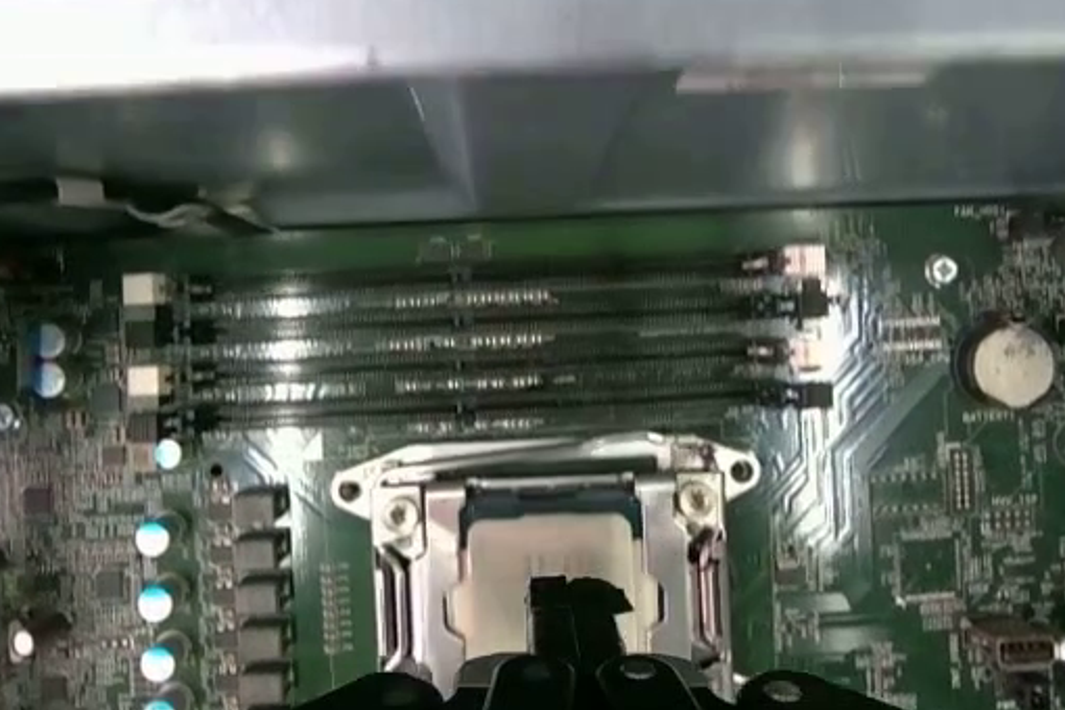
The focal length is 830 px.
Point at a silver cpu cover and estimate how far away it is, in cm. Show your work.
Position in the image: (619, 508)
Edges: (376, 563), (725, 563)
Span in pixels = 725 - 376 = 349 px
Actual span ≈ 8.2 cm
Distance from the camera = focal length * actual span / span in pixels = 830 * 8.2 / 349 = 19.5 cm
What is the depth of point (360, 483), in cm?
19.8
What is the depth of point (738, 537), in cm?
20.0
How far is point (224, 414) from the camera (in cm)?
19.6
